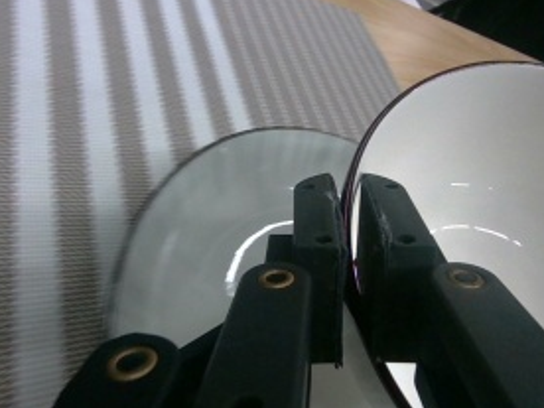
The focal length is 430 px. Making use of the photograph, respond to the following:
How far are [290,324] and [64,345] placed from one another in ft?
0.315

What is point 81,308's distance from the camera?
138 mm

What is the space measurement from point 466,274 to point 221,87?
0.183 meters

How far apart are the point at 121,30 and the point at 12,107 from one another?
7.4 cm

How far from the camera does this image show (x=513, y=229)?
16.7 cm

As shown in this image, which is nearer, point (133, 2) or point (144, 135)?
point (144, 135)

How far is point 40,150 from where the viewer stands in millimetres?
161

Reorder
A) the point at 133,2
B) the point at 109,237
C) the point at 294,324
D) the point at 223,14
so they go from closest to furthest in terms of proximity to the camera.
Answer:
the point at 294,324 → the point at 109,237 → the point at 133,2 → the point at 223,14

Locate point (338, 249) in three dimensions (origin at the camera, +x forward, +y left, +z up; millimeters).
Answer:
(79, -12, -8)

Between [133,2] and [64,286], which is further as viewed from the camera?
[133,2]

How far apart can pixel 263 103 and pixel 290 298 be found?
0.602 feet

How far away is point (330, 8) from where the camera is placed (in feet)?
1.145

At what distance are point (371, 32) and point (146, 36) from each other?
215mm

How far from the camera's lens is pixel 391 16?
410 millimetres

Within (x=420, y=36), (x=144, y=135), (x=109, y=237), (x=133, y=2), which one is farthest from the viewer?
(x=420, y=36)

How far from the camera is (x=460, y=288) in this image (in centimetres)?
6.7

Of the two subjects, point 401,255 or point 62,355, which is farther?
point 62,355

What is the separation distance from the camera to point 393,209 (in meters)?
0.089

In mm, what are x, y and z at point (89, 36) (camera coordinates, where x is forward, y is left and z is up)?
(204, 84, 78)

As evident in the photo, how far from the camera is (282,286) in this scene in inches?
2.80

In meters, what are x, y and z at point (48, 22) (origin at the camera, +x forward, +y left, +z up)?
(0.196, 0.099, 0.081)

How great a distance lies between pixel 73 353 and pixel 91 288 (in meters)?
0.021

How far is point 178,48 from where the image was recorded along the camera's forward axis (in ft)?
0.751
